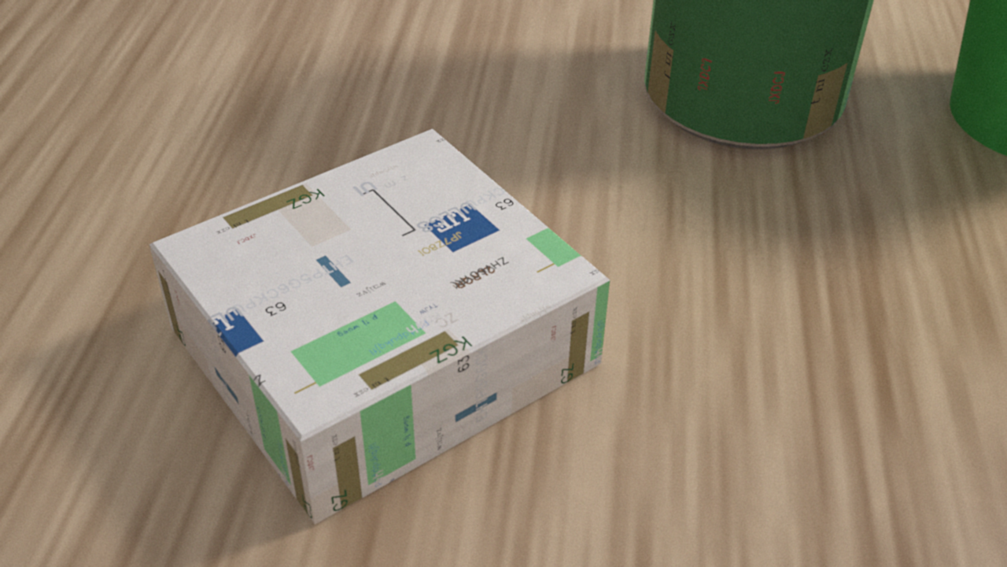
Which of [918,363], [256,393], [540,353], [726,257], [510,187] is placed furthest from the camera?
[510,187]

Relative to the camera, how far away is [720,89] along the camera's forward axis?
33.8 centimetres

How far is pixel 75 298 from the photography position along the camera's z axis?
30.1cm

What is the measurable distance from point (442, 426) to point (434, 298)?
2.9 centimetres

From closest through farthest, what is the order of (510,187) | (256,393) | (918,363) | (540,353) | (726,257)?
1. (256,393)
2. (540,353)
3. (918,363)
4. (726,257)
5. (510,187)

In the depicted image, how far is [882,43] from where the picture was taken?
401 mm

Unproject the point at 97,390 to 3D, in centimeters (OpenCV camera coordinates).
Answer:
(-10.0, 2.6, 27.7)

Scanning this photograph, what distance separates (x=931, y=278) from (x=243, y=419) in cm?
18.8

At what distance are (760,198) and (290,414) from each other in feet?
0.55

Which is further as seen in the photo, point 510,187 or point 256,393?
point 510,187

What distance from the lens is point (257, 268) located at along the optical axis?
0.27 m

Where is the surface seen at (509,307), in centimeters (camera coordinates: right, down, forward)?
(0.1, 0.5, 25.7)

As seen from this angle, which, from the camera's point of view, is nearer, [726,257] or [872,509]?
[872,509]

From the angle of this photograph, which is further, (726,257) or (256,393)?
(726,257)

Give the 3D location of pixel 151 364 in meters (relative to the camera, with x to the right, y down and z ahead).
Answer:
(-0.089, 0.020, 0.284)

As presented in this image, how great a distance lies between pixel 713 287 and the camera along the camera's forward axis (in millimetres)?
308

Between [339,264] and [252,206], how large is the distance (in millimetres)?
32

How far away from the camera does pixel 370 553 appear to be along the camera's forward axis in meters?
0.24

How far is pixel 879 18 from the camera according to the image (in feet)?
1.36

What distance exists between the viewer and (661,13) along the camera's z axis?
1.129 feet

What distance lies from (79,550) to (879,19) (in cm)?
32.5

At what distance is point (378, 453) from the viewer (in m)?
0.25

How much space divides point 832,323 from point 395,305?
0.391 ft
